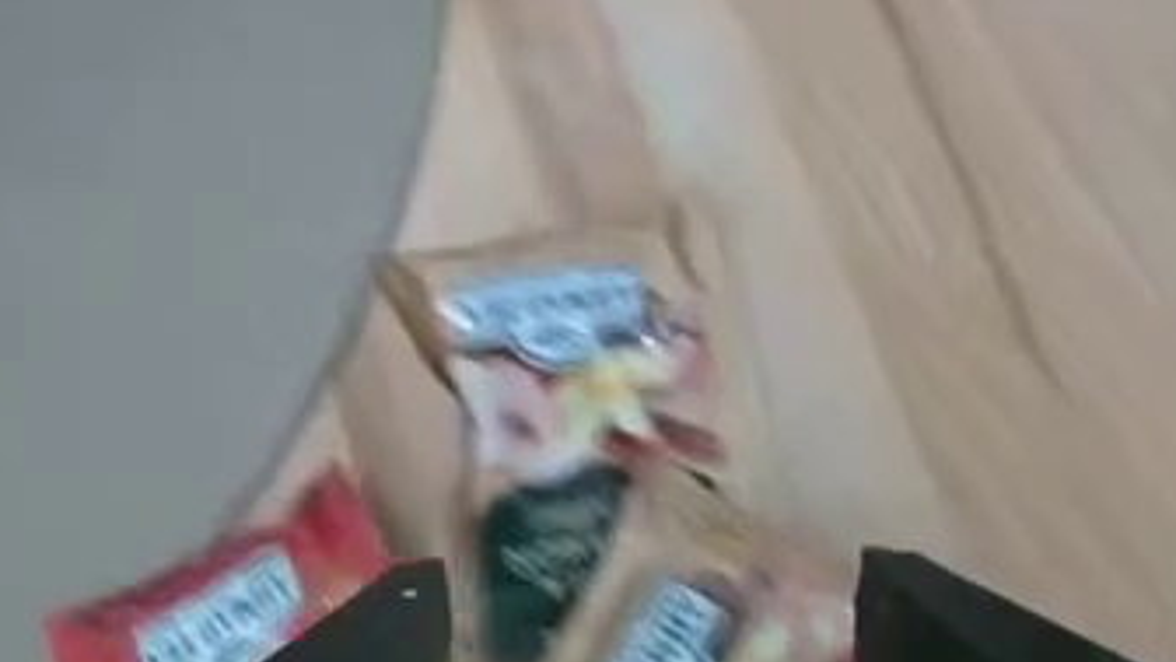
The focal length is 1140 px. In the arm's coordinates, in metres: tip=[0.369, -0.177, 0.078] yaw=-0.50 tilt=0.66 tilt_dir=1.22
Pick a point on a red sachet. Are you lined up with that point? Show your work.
Red sachet: pixel (222, 646)
Going straight down, the gripper lands at: (658, 643)
Gap right in the image ≈ -0.070 m
Gap up in the image ≈ -0.001 m
Image right, in the arm's axes = (cos(yaw), sin(yaw)) = (cos(-0.50), sin(-0.50)) = (0.878, -0.479)
Image up, in the arm's axes = (-sin(yaw), cos(yaw)) = (0.479, 0.878)
Move = gap right × image right + gap up × image up = -0.070 × (0.878, -0.479) + (-0.001) × (0.479, 0.878) = (-0.062, 0.033) m
Target = tip + move = (0.369, -0.177) + (-0.062, 0.033) = (0.307, -0.144) m
Length of the move = √((-0.062)² + 0.033²) = 0.070 m
Lined up (within 0.02 m)? 0.070 ≥ 0.02, so no
